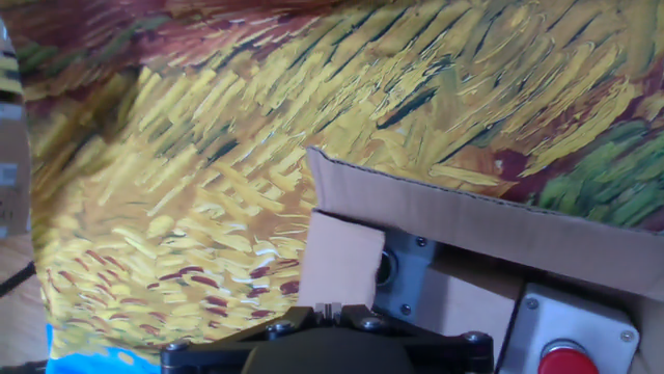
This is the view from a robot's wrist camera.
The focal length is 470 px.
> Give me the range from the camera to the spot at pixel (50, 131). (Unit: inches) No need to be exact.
It's 19 inches away.
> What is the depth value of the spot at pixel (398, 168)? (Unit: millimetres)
The spot at pixel (398, 168) sits about 428 millimetres away.
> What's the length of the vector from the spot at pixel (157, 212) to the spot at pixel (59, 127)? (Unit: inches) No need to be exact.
5 inches or so.
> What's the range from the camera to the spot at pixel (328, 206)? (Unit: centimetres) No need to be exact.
I'd estimate 29 centimetres.
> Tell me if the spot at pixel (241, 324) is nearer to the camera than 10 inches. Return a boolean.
False
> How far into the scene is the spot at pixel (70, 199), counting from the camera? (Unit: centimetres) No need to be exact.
It's 57 centimetres away.
